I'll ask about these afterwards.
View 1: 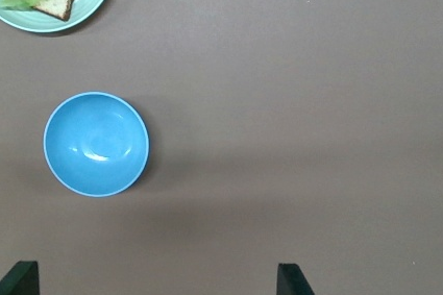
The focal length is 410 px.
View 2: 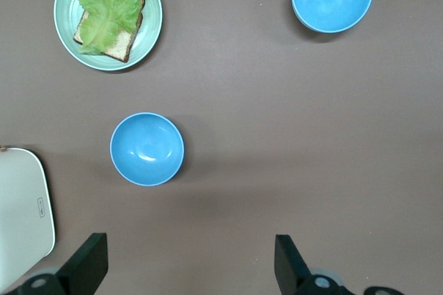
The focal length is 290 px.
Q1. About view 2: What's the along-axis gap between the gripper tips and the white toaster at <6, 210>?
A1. approx. 0.290 metres

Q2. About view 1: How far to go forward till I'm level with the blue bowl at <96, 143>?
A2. approx. 0.387 metres

